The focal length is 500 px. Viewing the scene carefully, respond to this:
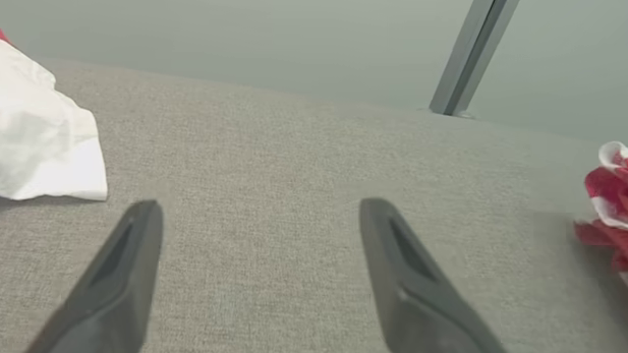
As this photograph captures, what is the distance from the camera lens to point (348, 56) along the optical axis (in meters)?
0.73

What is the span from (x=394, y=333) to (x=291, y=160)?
0.25 m

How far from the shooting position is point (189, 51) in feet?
2.28

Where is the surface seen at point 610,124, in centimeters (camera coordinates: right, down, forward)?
(48.4, -8.5, 85.0)

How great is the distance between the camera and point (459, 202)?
0.34 meters

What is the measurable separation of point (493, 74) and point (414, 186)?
0.51 meters

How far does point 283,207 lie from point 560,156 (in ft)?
0.91

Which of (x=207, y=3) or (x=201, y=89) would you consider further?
(x=207, y=3)

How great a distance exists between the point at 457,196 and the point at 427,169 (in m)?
0.03

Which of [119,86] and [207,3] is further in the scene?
[207,3]

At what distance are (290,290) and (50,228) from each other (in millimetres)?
123

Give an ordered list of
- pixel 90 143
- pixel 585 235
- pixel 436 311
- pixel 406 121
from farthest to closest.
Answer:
pixel 406 121 > pixel 585 235 > pixel 90 143 > pixel 436 311

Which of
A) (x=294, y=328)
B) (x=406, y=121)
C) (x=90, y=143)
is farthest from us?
(x=406, y=121)

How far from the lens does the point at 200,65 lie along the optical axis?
70.7 centimetres

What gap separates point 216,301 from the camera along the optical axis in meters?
0.23

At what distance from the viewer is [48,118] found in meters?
0.26

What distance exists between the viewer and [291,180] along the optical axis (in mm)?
315

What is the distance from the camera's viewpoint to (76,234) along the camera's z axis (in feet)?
0.78

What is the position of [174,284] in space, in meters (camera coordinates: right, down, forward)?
(-0.064, 0.050, 0.227)

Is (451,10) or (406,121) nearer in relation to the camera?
(406,121)

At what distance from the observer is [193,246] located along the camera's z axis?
9.80 inches

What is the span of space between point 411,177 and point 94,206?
0.21 m

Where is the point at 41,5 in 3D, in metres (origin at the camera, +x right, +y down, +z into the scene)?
(-0.362, -0.228, 0.635)
